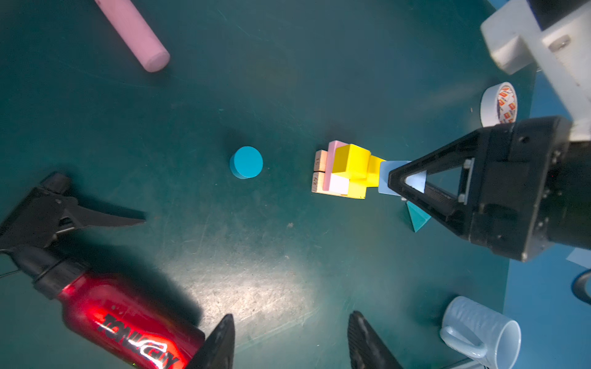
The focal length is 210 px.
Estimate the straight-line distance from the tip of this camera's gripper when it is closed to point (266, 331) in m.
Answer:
0.201

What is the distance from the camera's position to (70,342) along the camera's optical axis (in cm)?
18.7

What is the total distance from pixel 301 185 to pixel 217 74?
151mm

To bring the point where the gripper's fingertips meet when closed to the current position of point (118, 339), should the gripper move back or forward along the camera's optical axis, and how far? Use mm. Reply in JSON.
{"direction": "forward", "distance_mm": 71}

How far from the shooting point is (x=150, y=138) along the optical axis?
201mm

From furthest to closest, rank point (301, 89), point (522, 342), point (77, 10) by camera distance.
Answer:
point (522, 342), point (301, 89), point (77, 10)

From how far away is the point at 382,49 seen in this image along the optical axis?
0.314m

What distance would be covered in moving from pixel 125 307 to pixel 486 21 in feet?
1.024

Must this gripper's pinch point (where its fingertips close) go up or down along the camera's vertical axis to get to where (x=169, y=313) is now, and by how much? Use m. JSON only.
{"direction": "down", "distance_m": 0.044}

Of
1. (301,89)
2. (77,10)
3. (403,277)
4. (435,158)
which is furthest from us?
(403,277)

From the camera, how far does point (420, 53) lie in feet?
1.141

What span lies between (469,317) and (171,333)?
0.494 m

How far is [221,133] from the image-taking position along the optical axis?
8.97 inches

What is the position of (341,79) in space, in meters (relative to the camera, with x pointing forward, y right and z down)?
(0.287, 0.070, -0.163)

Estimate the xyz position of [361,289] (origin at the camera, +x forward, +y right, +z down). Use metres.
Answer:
(0.329, 0.112, 0.124)

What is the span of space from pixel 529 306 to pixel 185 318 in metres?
0.760

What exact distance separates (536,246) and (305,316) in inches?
9.76

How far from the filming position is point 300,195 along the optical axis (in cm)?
27.3

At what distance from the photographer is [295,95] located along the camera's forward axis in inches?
10.28

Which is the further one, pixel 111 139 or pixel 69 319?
pixel 111 139

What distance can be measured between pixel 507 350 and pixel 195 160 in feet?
1.986

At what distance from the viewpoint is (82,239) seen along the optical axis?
186 mm

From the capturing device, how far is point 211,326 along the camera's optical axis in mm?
237

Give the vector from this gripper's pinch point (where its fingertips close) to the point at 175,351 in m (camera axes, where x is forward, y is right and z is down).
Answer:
(0.087, -0.101, 0.068)

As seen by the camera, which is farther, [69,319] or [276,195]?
[276,195]

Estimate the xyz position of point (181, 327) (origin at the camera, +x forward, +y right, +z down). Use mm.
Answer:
(194, -103, 107)

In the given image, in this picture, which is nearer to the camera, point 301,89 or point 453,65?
point 301,89
